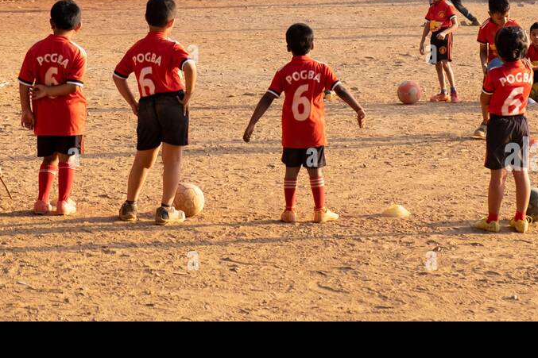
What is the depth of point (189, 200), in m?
7.941
